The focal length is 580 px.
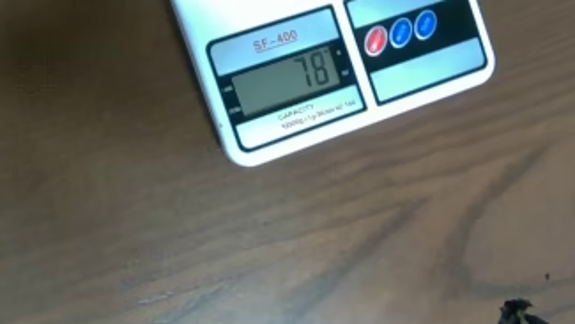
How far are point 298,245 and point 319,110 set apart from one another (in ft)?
0.220

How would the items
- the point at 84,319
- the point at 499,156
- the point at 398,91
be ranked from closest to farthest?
the point at 84,319
the point at 398,91
the point at 499,156

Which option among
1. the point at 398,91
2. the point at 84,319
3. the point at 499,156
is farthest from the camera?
the point at 499,156

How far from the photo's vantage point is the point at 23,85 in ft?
0.867

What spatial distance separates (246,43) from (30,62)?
10.5cm

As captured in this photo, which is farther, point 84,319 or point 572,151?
point 572,151

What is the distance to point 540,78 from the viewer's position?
332 mm

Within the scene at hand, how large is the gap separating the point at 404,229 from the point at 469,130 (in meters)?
0.066

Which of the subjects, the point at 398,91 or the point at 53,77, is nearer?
the point at 53,77

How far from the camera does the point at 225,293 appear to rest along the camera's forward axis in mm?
275

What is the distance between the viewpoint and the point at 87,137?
0.269m

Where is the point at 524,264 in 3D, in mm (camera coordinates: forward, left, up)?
(315, -124, -54)

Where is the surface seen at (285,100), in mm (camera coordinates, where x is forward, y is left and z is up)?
(276, 1, 30)

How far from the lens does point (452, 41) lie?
0.987ft

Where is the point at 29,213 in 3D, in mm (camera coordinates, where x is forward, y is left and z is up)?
(258, 120, -24)

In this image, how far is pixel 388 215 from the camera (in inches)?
11.82

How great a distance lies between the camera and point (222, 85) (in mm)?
267

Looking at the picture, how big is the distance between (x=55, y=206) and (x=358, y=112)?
0.152 m

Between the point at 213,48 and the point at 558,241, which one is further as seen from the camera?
the point at 558,241

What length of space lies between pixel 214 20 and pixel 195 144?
0.199ft

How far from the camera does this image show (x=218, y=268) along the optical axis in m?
0.276

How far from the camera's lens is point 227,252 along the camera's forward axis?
0.912 ft

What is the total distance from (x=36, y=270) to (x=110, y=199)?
0.046 meters
